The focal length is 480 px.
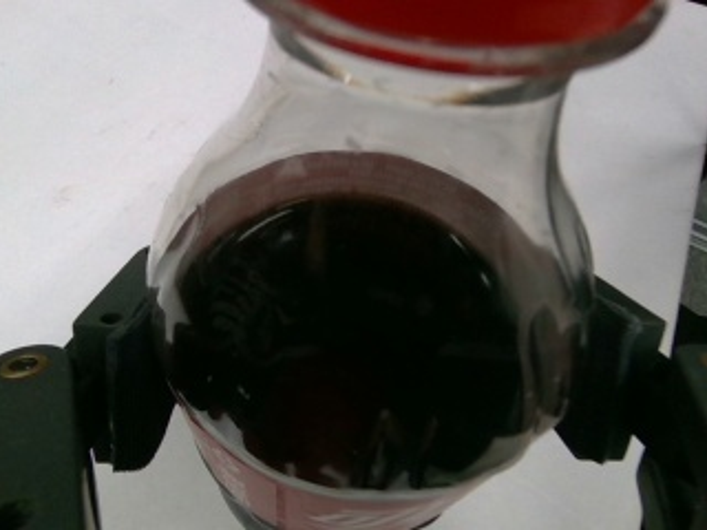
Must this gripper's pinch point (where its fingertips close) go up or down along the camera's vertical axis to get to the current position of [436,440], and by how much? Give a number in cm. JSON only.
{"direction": "down", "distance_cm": 2.3}

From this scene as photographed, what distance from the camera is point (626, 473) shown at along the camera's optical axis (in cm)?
18.8

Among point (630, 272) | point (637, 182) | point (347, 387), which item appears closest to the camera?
point (347, 387)

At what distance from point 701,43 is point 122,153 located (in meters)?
0.387

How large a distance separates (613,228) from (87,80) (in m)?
0.301

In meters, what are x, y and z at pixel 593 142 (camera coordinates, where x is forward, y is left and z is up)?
(0.283, -0.134, 0.069)

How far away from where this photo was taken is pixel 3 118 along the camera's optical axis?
24.6 centimetres

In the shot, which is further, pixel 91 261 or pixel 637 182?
pixel 637 182

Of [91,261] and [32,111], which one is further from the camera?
[32,111]

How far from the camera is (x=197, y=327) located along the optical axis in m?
0.071

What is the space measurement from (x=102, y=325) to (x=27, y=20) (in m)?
0.328

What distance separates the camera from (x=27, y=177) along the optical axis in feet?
0.744

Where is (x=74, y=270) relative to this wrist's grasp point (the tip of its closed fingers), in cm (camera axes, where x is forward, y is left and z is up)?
(9.2, 12.5, 0.0)

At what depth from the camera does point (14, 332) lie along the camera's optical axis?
0.605 ft

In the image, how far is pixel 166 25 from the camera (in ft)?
1.008

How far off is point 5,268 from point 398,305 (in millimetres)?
209

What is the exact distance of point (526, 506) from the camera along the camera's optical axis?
0.581 feet

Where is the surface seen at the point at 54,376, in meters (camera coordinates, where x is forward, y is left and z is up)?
(0.064, 0.043, -0.016)

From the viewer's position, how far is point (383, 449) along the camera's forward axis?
0.068 m

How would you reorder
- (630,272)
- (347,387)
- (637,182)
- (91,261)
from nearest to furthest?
(347,387)
(91,261)
(630,272)
(637,182)

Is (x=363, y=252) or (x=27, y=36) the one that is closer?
(x=363, y=252)

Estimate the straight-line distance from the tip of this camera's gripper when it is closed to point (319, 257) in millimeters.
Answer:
44

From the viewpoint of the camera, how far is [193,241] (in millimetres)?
75

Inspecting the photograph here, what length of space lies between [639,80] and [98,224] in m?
0.334

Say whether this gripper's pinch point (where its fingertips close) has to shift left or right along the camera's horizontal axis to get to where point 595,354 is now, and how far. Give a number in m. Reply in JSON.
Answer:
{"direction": "right", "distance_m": 0.041}

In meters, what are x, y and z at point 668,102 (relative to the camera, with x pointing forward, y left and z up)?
(0.310, -0.191, 0.099)

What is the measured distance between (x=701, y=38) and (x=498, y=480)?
348 millimetres
